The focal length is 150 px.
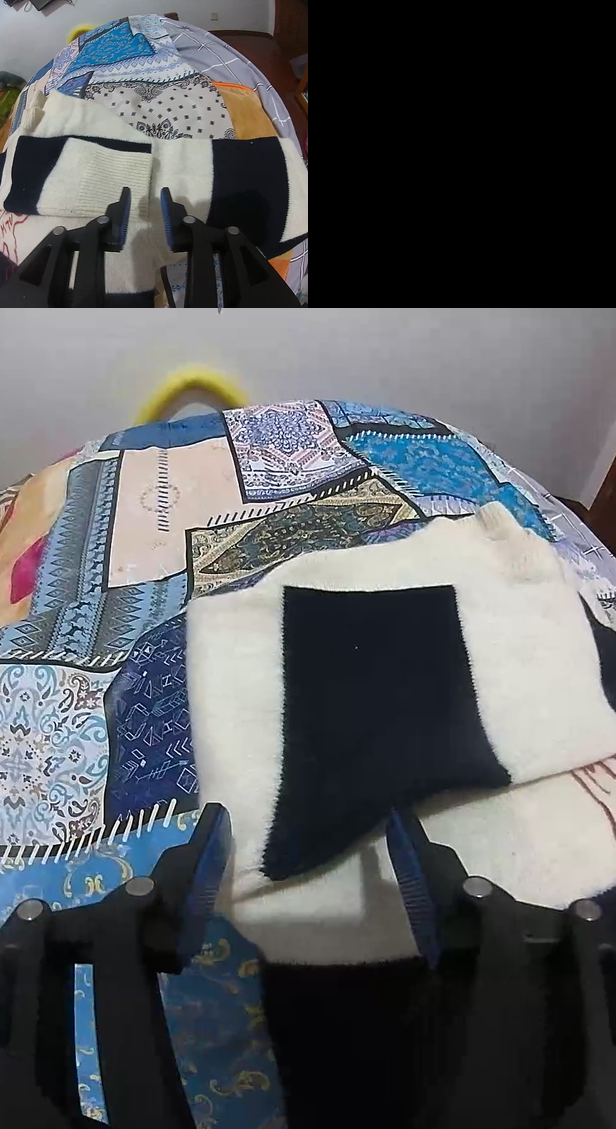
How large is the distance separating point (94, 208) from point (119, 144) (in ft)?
0.287

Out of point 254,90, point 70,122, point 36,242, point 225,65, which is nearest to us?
point 36,242

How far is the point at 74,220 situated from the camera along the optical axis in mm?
122

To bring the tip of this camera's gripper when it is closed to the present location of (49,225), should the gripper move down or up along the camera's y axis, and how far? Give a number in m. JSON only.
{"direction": "down", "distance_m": 0.035}

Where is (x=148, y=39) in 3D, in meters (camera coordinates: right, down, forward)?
(-0.009, -0.302, 0.299)

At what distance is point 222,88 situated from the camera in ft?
0.719

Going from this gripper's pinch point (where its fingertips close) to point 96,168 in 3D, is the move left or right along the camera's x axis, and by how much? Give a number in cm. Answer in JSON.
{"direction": "left", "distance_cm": 5.8}

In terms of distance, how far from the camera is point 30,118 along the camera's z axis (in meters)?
0.171

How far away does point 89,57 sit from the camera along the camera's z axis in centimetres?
33.1

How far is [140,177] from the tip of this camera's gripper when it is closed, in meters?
0.039

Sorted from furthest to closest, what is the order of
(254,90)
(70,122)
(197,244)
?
1. (254,90)
2. (70,122)
3. (197,244)

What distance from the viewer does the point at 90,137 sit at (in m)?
0.187

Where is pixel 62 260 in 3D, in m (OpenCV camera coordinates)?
(-0.043, 0.052, 0.046)

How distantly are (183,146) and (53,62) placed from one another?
27.51 inches

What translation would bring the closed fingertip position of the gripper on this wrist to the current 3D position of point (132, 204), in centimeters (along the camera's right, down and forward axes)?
(-1.5, 1.5, 2.3)

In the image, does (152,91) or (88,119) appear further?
(152,91)

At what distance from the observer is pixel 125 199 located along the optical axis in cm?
10.0

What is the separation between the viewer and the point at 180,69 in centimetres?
25.0

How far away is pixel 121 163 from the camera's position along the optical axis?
16.7 cm

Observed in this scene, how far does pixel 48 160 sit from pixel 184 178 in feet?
0.566

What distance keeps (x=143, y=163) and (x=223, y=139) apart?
0.378ft

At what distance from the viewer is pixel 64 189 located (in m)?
0.131

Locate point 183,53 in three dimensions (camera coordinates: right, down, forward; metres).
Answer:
(0.082, -0.260, 0.311)

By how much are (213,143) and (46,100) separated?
0.287 meters

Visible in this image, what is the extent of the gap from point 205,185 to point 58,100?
0.255 m

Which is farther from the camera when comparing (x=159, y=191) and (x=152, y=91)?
(x=152, y=91)

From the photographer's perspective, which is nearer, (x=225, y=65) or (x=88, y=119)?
(x=88, y=119)
